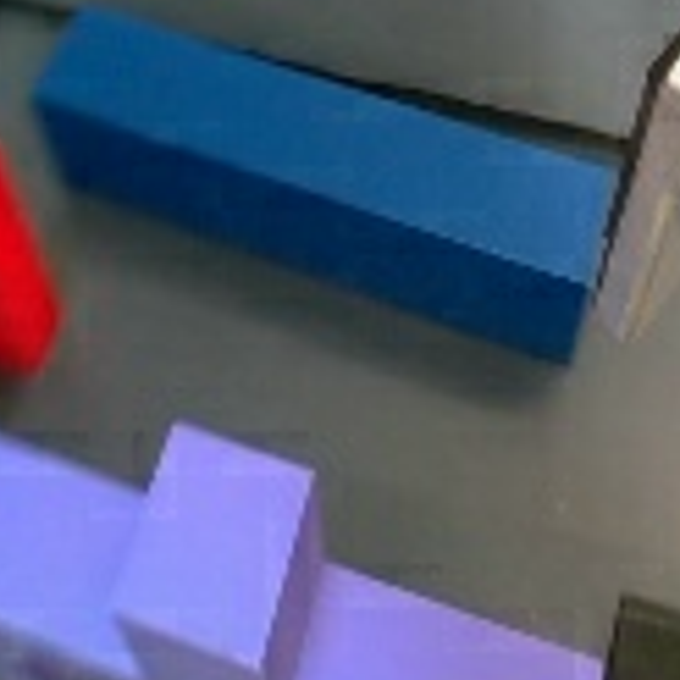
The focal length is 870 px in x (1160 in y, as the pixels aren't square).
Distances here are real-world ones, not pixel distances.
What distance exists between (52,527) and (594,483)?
16.3 cm

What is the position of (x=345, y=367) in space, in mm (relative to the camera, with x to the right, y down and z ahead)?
(2, 7, 297)

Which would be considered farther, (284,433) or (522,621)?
(284,433)

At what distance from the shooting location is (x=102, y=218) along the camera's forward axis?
1.078 feet

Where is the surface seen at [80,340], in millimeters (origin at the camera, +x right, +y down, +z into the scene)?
(-90, 0, 307)

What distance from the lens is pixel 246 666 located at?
15.8 centimetres

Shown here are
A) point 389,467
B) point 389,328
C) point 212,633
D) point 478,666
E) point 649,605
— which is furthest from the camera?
point 389,328

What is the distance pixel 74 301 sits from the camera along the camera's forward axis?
31.4cm

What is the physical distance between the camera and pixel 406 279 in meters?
0.294

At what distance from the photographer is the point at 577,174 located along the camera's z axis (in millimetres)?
279

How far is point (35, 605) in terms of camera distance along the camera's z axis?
197 millimetres

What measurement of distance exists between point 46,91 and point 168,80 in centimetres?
4.3

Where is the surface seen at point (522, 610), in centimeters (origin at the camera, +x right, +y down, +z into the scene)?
(5.5, 6.0, 26.0)

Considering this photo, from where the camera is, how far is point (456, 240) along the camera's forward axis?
0.890ft

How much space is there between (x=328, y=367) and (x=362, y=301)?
0.076ft

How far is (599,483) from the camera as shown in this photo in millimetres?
276

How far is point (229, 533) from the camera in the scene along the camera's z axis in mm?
167

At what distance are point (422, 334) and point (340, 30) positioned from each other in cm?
10.3

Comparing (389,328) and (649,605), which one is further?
(389,328)

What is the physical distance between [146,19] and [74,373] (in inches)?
4.80

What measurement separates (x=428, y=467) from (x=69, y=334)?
13.0 cm

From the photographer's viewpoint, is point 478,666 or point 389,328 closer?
point 478,666

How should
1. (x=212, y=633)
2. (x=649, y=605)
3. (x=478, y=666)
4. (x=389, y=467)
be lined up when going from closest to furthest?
(x=212, y=633)
(x=478, y=666)
(x=649, y=605)
(x=389, y=467)
